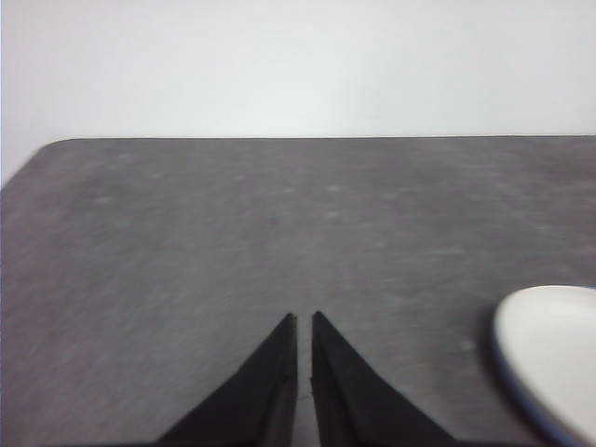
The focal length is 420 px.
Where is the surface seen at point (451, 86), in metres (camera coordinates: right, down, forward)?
(0.260, -0.246, 0.757)

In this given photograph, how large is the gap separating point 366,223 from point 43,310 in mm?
350

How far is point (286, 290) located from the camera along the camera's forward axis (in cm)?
41.1

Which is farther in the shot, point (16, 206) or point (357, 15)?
point (357, 15)

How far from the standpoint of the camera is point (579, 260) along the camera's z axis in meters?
0.479

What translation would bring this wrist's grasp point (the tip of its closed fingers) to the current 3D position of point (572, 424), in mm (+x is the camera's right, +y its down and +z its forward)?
(175, 102, 155)

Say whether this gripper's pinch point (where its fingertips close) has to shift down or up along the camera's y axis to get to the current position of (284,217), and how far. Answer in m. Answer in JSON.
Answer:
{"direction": "up", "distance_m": 0.038}

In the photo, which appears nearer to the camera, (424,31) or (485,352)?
(485,352)

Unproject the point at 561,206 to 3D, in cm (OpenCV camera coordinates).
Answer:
(35.3, -2.4, 58.6)

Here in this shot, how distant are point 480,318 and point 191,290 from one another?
0.272 meters

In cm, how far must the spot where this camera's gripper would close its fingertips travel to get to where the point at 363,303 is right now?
28.6

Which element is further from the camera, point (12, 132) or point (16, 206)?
point (12, 132)

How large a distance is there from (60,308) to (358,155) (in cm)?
48.3

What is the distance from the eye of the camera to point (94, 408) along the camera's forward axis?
0.297 metres

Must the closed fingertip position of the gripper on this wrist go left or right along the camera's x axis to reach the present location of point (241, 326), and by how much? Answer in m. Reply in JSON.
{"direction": "left", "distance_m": 0.056}

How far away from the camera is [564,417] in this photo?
0.922 ft

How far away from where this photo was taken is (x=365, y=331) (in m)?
0.371

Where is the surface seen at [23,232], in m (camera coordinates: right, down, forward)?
(-0.313, 0.009, 0.472)

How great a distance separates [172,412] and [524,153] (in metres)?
0.706

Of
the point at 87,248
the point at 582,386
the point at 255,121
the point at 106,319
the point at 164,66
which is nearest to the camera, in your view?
the point at 582,386

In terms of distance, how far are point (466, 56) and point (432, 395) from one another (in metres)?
0.615

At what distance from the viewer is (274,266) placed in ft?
1.448

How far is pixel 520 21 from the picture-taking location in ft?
2.350

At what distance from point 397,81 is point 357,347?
20.89 inches

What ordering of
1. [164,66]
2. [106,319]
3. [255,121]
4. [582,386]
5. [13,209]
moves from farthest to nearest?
[255,121]
[164,66]
[13,209]
[106,319]
[582,386]

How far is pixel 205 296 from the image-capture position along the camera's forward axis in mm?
397

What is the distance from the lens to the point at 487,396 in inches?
12.60
